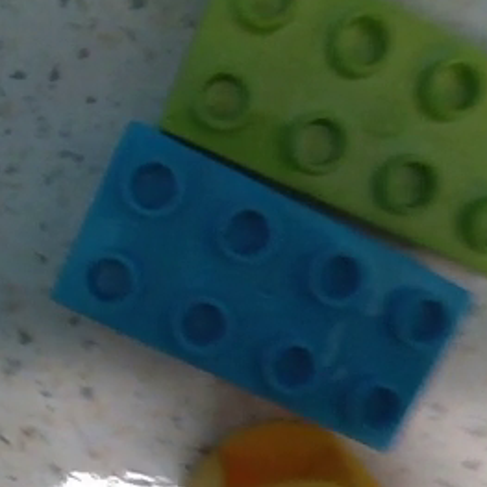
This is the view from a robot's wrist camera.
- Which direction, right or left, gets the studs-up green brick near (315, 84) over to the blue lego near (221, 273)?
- left
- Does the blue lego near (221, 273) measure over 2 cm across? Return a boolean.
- true
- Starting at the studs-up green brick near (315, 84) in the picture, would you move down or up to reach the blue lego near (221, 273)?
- down
